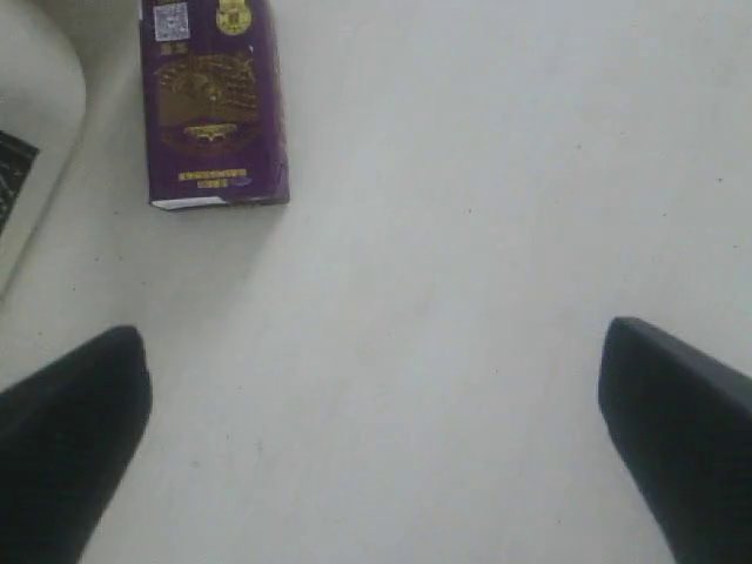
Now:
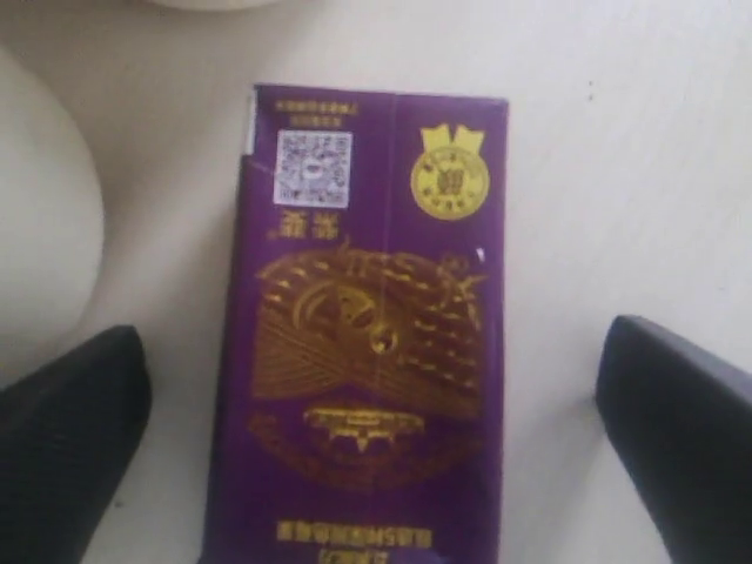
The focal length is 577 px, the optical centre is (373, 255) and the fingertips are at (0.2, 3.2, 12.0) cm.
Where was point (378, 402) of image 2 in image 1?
[216, 121]
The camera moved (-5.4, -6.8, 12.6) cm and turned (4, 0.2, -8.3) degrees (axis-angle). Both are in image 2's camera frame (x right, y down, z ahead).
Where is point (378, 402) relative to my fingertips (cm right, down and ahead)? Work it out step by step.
Same point in image 1: (216, 121)
Lens distortion: small
Corrected for the turn = (216, 121) rotated by (-4, -0.2, 8.3) degrees = (234, 142)
Parallax in y = 142 - 402 = -260 px
Pixels from centre = 142 - 255 = -113 px
Depth = (focal length * move down - pixels from centre * move ahead) / parallax = (577 * (-6.8) - (-113) * 12.6) / (-260) = (-3923.6 - (-1423.8)) / (-260) = -2499.8 / (-260) = 9.6 cm
Right of the camera = (x - centre x) * depth / focal length = (378 - 373) * 9.6 / 577 = 0.1 cm
Down from the camera = (y - centre y) * depth / focal length = (402 - 255) * 9.6 / 577 = 2.4 cm
From the fingertips = (right, down, depth) - fingertips = (0.1, 2.4, 9.6) - (0.2, 3.2, 12.0) = (-0.1, -0.8, -2.4) cm
Between the fingers? maybe
